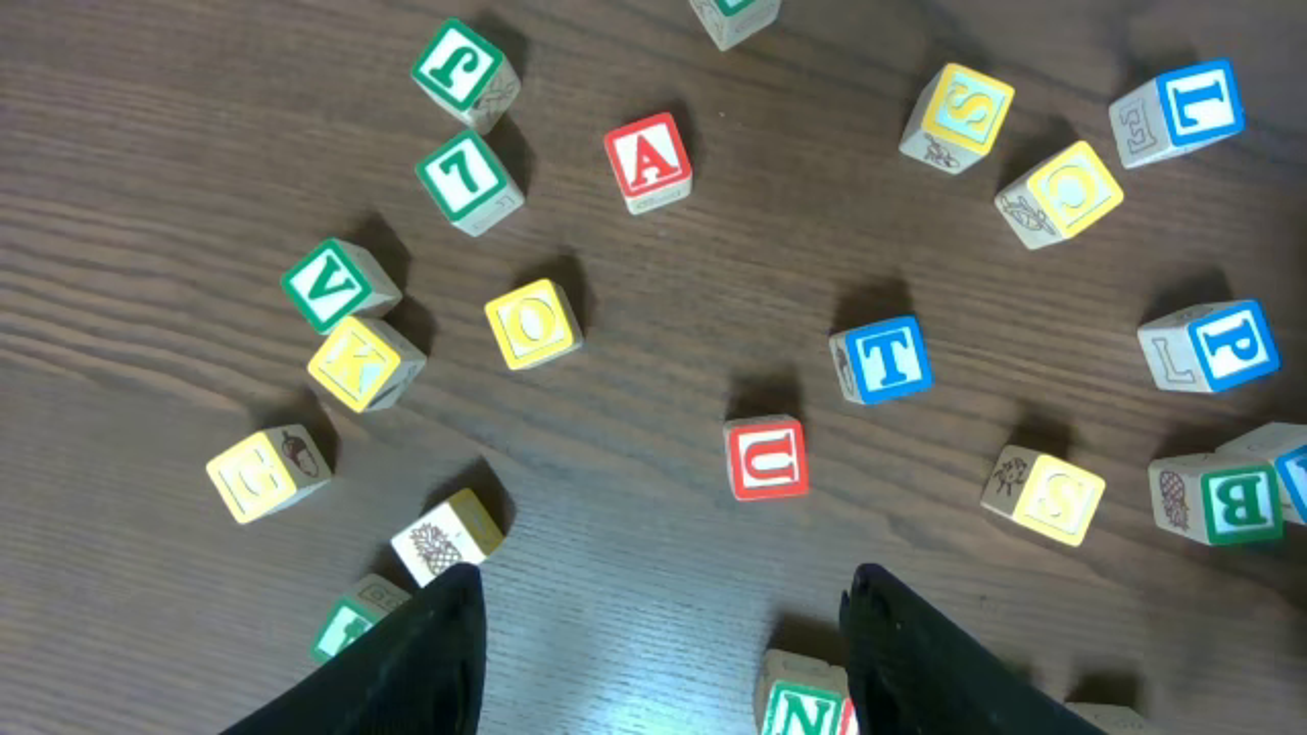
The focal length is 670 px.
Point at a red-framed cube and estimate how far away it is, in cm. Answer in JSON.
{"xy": [646, 150], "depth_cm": 27.0}
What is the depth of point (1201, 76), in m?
0.263
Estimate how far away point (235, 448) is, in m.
0.277
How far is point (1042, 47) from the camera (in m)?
0.294
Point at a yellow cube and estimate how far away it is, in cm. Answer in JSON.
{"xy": [534, 323], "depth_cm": 27.3}
